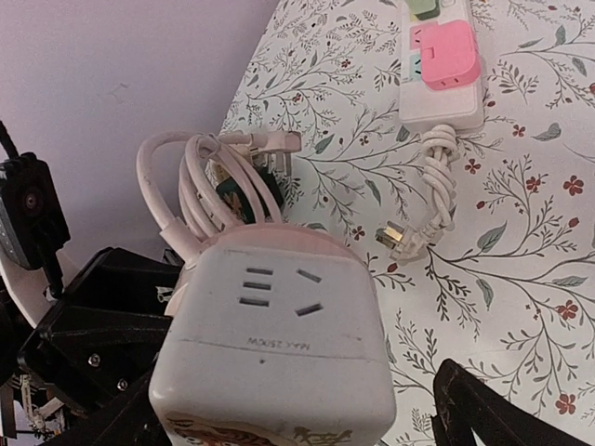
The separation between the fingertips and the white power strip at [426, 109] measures 25.2 cm.
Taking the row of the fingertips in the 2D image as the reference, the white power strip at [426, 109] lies above it.
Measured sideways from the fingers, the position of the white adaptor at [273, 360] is 0.7 cm left.
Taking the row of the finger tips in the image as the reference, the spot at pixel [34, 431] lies below it.
